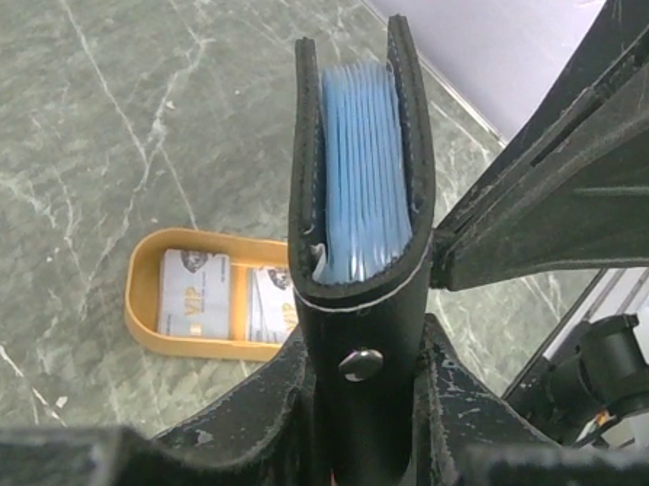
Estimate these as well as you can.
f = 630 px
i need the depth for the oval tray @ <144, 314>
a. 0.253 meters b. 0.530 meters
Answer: b.
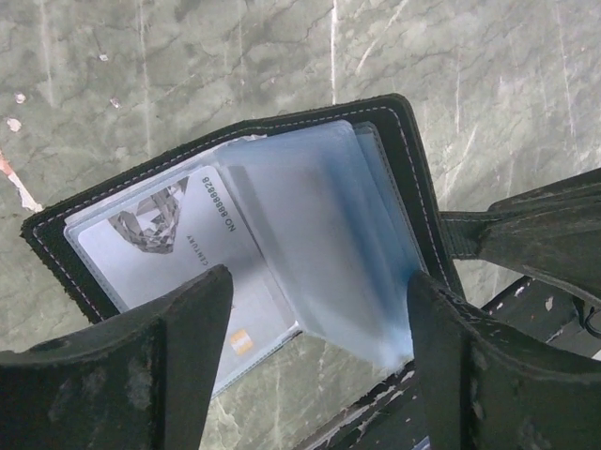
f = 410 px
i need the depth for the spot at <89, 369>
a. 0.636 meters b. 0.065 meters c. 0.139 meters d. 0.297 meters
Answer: b.
